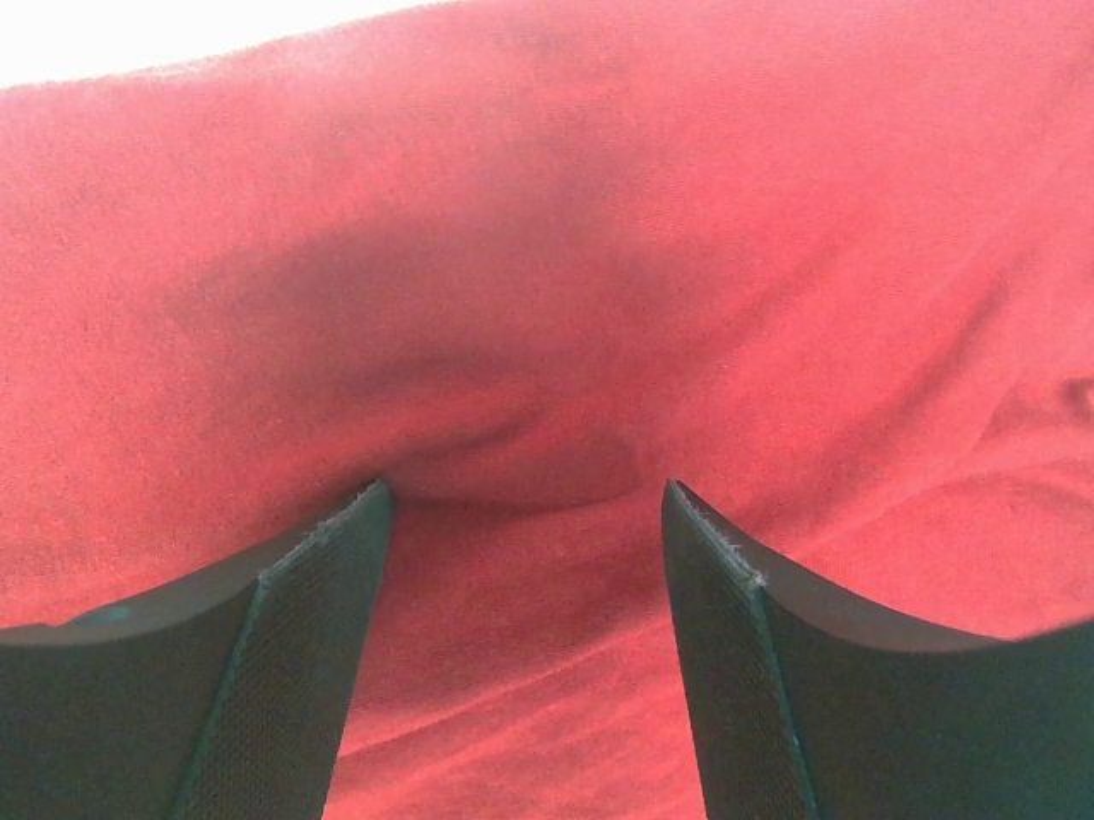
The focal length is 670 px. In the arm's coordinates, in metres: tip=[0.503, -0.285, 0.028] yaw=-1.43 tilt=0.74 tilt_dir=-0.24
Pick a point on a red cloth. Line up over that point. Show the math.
Red cloth: at (525, 263)
Spot straight below the gripper: (511, 482)
Error right in the picture ≈ 0.003 m
Error up in the picture ≈ 0.050 m
Picture right, in the arm's axes = (cos(yaw), sin(yaw)) = (cos(-1.43), sin(-1.43)) = (0.140, -0.990)
Picture up, in the arm's axes = (-sin(yaw), cos(yaw)) = (0.990, 0.140)
Move = error right * picture right + error up * picture up = 0.003 * (0.140, -0.990) + 0.050 * (0.990, 0.140) = (0.050, 0.004) m
Target = tip + move = (0.503, -0.285) + (0.050, 0.004) = (0.553, -0.281) m
Distance to move = sqrt(0.050^2 + 0.004^2) = 0.050 m
Lined up before moving (within 0.02 m)? 0.050 >= 0.02, so no
